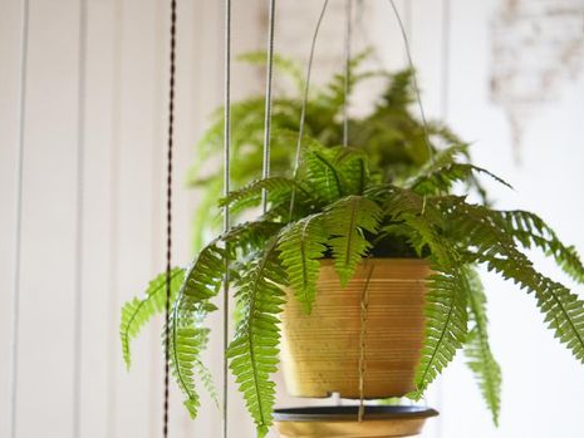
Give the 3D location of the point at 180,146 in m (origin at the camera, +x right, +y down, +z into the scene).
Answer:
(-0.35, -0.23, 3.46)

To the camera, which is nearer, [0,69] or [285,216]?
[285,216]

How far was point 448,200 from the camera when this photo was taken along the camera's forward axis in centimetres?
148

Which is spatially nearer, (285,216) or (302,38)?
(285,216)

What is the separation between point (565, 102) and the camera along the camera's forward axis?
9.27 feet

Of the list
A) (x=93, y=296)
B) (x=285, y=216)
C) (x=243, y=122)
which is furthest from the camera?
(x=93, y=296)

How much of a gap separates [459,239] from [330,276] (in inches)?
7.7

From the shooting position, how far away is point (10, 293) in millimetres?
2910

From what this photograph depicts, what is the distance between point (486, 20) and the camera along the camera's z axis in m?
3.06

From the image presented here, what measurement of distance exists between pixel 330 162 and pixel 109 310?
1.80m

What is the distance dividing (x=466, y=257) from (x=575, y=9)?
149 centimetres

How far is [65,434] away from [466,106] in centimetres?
145

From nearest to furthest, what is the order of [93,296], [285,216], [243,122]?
1. [285,216]
2. [243,122]
3. [93,296]

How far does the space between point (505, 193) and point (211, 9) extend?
1.14 metres

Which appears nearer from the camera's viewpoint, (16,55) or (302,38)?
(16,55)

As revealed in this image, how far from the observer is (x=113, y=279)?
127 inches

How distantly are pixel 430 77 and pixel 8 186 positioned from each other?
127 cm

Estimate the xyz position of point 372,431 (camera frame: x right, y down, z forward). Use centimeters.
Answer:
(11, 28, 145)

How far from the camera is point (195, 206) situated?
11.4ft

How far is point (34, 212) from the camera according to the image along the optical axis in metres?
3.04

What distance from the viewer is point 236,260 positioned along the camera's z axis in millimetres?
1498

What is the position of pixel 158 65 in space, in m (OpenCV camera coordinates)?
(-0.40, -0.46, 3.34)

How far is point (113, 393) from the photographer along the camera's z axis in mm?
3187
